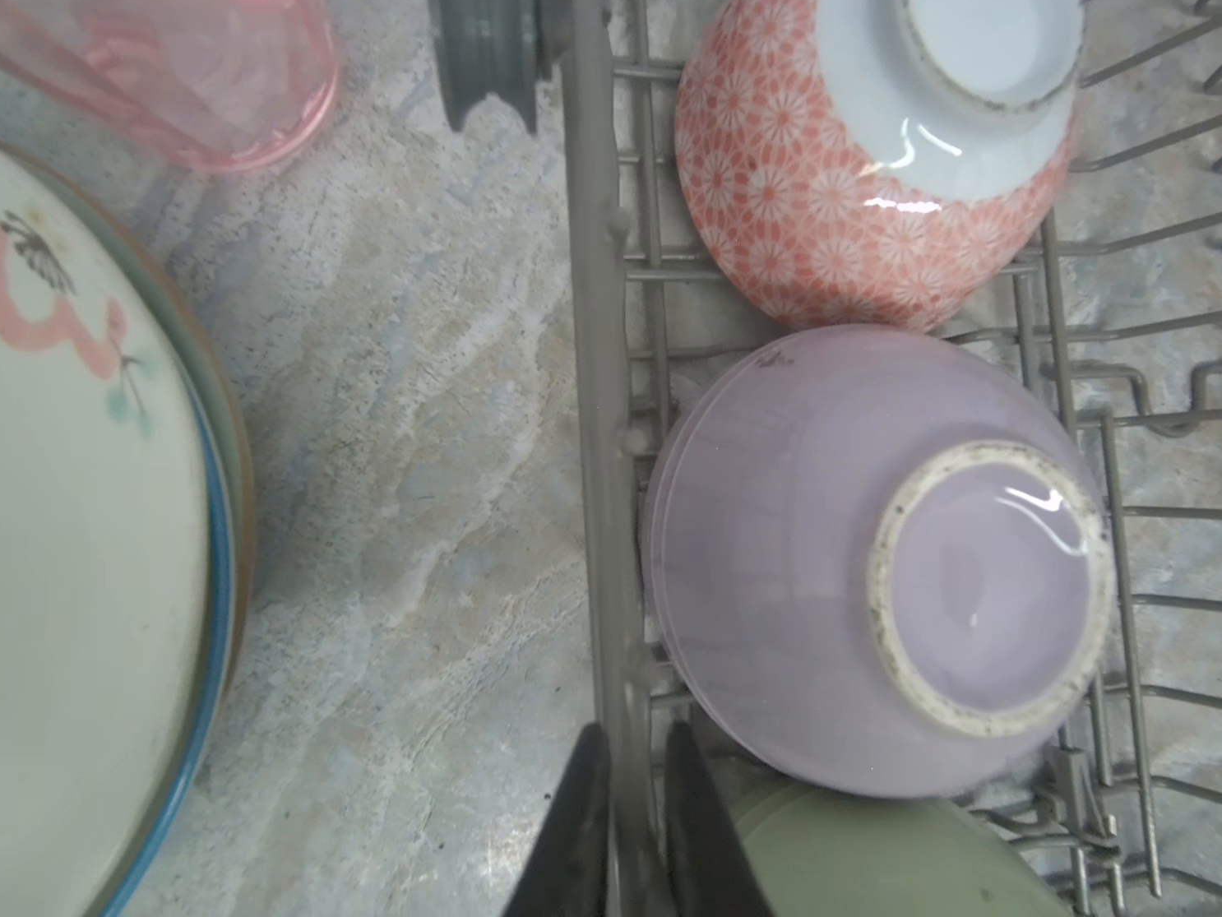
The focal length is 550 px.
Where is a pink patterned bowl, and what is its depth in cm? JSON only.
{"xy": [882, 71], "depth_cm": 11.5}
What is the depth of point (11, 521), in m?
0.118
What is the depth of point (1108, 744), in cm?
19.0
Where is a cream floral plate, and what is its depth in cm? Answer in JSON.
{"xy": [33, 466], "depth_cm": 11.9}
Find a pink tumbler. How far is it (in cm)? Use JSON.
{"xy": [169, 27], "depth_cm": 10.3}
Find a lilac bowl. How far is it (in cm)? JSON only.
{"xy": [882, 572], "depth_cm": 9.5}
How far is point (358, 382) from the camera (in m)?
0.160
